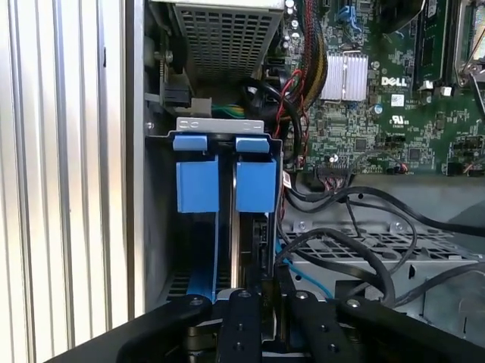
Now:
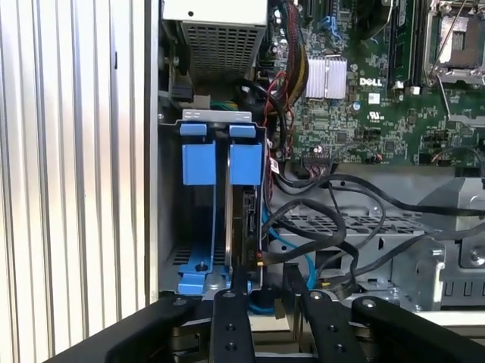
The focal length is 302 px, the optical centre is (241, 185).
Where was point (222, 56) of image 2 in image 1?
[226, 51]
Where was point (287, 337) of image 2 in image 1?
out of view
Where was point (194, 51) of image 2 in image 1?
[192, 44]
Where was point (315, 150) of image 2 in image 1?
[331, 159]
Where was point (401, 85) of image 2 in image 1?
[430, 85]
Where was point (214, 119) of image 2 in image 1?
[217, 129]
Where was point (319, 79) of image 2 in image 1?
[336, 78]
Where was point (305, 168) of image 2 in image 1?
[320, 180]
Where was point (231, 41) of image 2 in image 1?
[238, 32]
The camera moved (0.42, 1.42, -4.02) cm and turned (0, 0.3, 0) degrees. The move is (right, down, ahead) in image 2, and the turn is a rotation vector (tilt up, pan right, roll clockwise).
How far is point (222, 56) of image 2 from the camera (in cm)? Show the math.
In image 1: (226, 51)
Lens distortion: small
With the camera's turn undone = (226, 51) rotated by (0, -0.3, 0) degrees = (224, 51)
Parallax in y = 51 - 56 = -5 px, too small to triangulate
Estimated depth ~ 23.6 cm
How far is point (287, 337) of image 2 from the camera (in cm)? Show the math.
In image 1: out of view, so can't triangulate
Estimated depth ~ 19.4 cm
